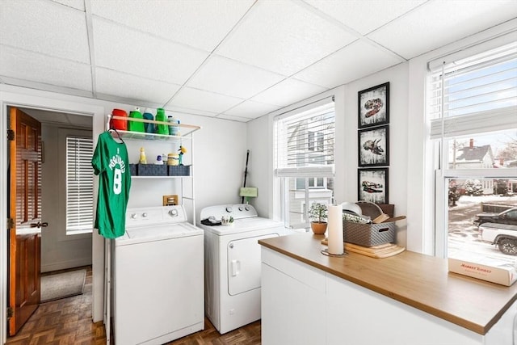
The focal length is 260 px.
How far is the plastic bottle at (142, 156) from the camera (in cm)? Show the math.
Opposite edges: (142, 147), (142, 163)
Physical size ~ 16.4 cm
Size in pixels = 163 - 147 = 16 px
Distance = focal length * physical size / size in pixels = 260 * 16.4 / 16 = 266.5 cm
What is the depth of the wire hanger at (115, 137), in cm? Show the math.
Opposite edges: (111, 129), (121, 143)
Physical size ~ 15.3 cm
Size in pixels = sqrt((121 - 111)**2 + (143 - 129)**2) = 17 px
Distance = focal length * physical size / size in pixels = 260 * 15.3 / 17 = 234.0 cm
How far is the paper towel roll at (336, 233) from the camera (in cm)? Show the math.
Opposite edges: (334, 204), (335, 255)
Physical size ~ 30.6 cm
Size in pixels = sqrt((335 - 334)**2 + (255 - 204)**2) = 51 px
Distance = focal length * physical size / size in pixels = 260 * 30.6 / 51 = 156.0 cm
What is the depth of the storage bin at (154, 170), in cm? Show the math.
Opposite edges: (137, 170), (167, 170)
Physical size ~ 28.7 cm
Size in pixels = 167 - 137 = 30 px
Distance = focal length * physical size / size in pixels = 260 * 28.7 / 30 = 248.7 cm
